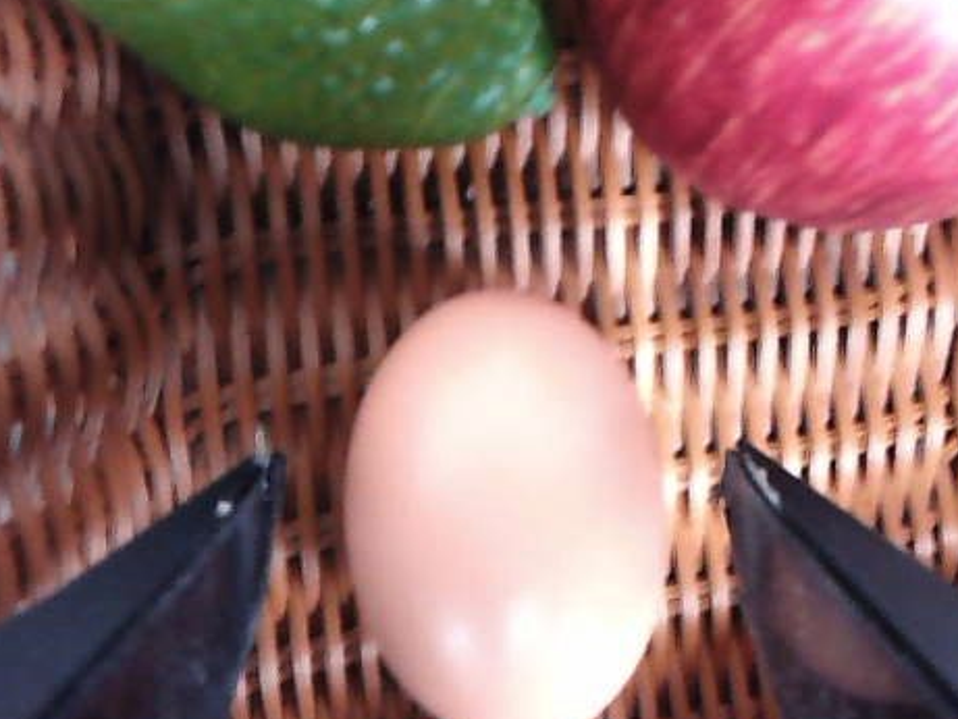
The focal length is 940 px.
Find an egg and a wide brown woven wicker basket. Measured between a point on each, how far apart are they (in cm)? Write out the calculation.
Egg: pixel (508, 530), depth ≈ 11.2 cm
Wide brown woven wicker basket: pixel (92, 283), depth ≈ 13.1 cm
Gap in the image plane ≈ 6.4 cm
Depth gap = 13.1 - 11.2 = 1.9 cm
Total distance = sqrt(gap in the image plane^2 + depth gap^2) = sqrt(6.4^2 + 1.9^2) = 6.7 cm
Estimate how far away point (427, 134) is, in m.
0.116
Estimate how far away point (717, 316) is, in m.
0.155
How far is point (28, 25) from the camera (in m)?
0.126
